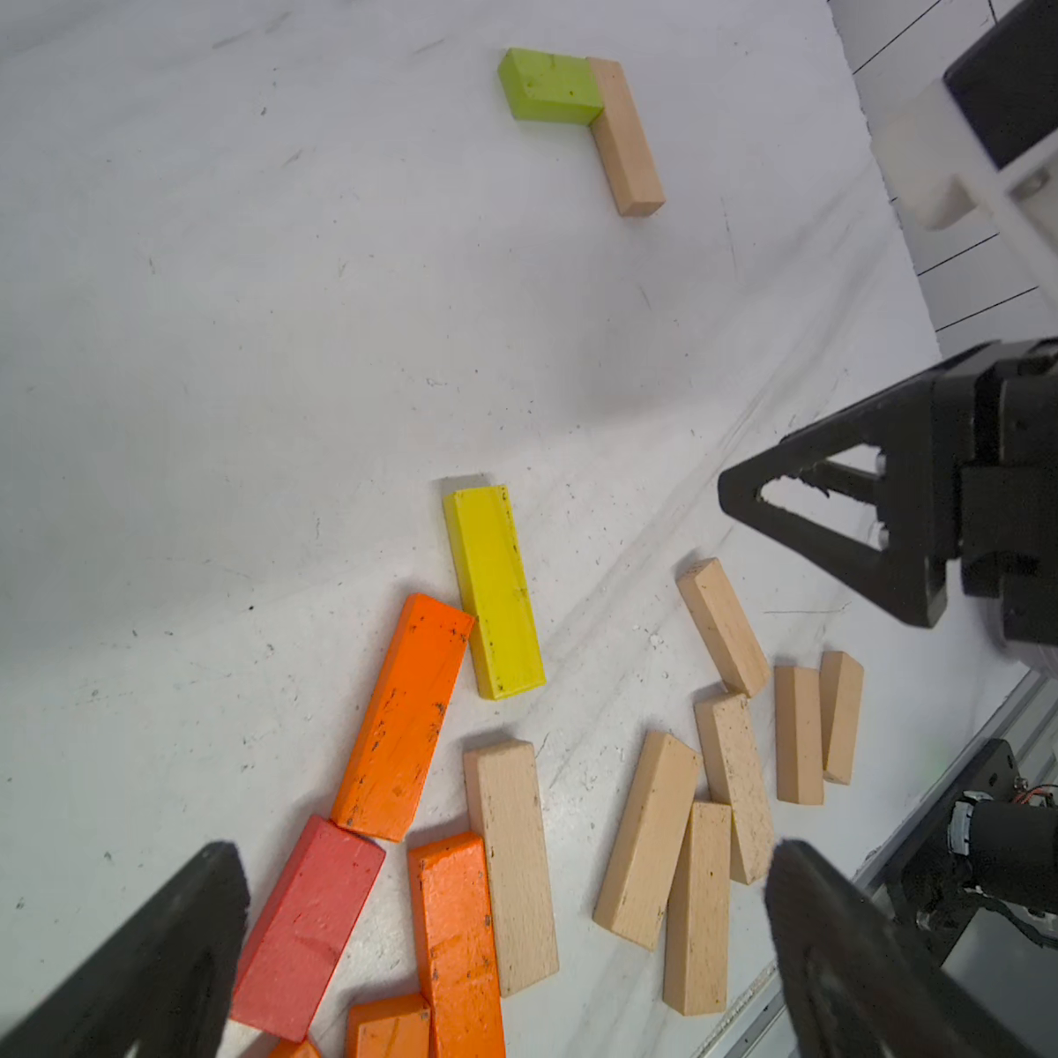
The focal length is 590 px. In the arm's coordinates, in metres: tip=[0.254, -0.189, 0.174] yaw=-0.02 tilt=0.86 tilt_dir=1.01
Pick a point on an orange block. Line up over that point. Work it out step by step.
Orange block: at (390, 762)
Going straight down, the gripper lands at: (281, 763)
Offset right in the picture: about 0.038 m
Offset up in the picture: about 0.000 m
Picture right, in the arm's axes = (cos(yaw), sin(yaw)) = (cos(-0.02), sin(-0.02)) = (1.000, -0.020)
Picture up, in the arm's axes = (-sin(yaw), cos(yaw)) = (0.020, 1.000)
Move = offset right * picture right + offset up * picture up = 0.038 * (1.000, -0.020) + 0.000 * (0.020, 1.000) = (0.038, -0.001) m
Goal = tip + move = (0.254, -0.189) + (0.038, -0.001) = (0.292, -0.190) m
Length of the move = sqrt(0.038^2 + (-0.001)^2) = 0.038 m
Already lined up (within 0.02 m)? 0.038 >= 0.02, so no
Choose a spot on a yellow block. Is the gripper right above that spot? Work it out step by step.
Yellow block: at (478, 509)
Going straight down, the gripper lands at: (281, 763)
Offset right in the picture: about 0.076 m
Offset up in the picture: about 0.100 m
Picture right, in the arm's axes = (cos(yaw), sin(yaw)) = (cos(-0.02), sin(-0.02)) = (1.000, -0.020)
Picture up, in the arm's axes = (-sin(yaw), cos(yaw)) = (0.020, 1.000)
Move = offset right * picture right + offset up * picture up = 0.076 * (1.000, -0.020) + 0.100 * (0.020, 1.000) = (0.078, 0.098) m
Goal = tip + move = (0.254, -0.189) + (0.078, 0.098) = (0.332, -0.091) m
Length of the move = sqrt(0.078^2 + 0.098^2) = 0.125 m
Lined up (within 0.02 m)? 0.125 >= 0.02, so no
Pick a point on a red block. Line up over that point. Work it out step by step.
Red block: at (296, 942)
Going straight down, the gripper lands at: (281, 763)
Offset right in the picture: about 0.007 m
Offset up in the picture: about -0.054 m
Picture right, in the arm's axes = (cos(yaw), sin(yaw)) = (cos(-0.02), sin(-0.02)) = (1.000, -0.020)
Picture up, in the arm's axes = (-sin(yaw), cos(yaw)) = (0.020, 1.000)
Move = offset right * picture right + offset up * picture up = 0.007 * (1.000, -0.020) + (-0.054) * (0.020, 1.000) = (0.006, -0.054) m
Goal = tip + move = (0.254, -0.189) + (0.006, -0.054) = (0.260, -0.243) m
Length of the move = sqrt(0.006^2 + (-0.054)^2) = 0.054 m
Already lined up (within 0.02 m)? 0.054 >= 0.02, so no
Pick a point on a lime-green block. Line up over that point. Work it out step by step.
Lime-green block: at (548, 82)
Going straight down, the gripper lands at: (281, 763)
Offset right in the picture: about 0.115 m
Offset up in the picture: about 0.341 m
Picture right, in the arm's axes = (cos(yaw), sin(yaw)) = (cos(-0.02), sin(-0.02)) = (1.000, -0.020)
Picture up, in the arm's axes = (-sin(yaw), cos(yaw)) = (0.020, 1.000)
Move = offset right * picture right + offset up * picture up = 0.115 * (1.000, -0.020) + 0.341 * (0.020, 1.000) = (0.122, 0.339) m
Goal = tip + move = (0.254, -0.189) + (0.122, 0.339) = (0.376, 0.150) m
Length of the move = sqrt(0.122^2 + 0.339^2) = 0.360 m
Already lined up (within 0.02 m)? 0.360 >= 0.02, so no
